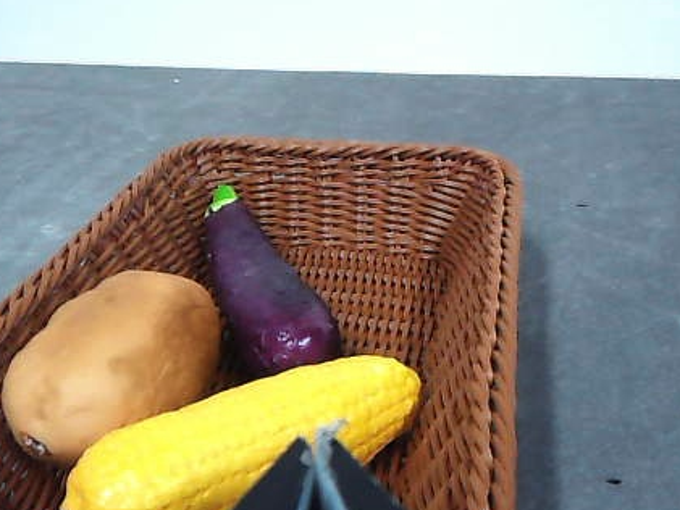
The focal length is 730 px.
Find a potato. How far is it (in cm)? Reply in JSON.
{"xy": [113, 360], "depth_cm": 24.4}
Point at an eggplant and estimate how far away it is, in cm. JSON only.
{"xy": [265, 299], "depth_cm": 29.3}
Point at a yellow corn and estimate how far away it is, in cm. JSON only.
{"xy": [233, 444], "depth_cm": 22.9}
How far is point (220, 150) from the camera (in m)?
0.407
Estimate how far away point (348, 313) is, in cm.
36.2
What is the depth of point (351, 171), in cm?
39.7
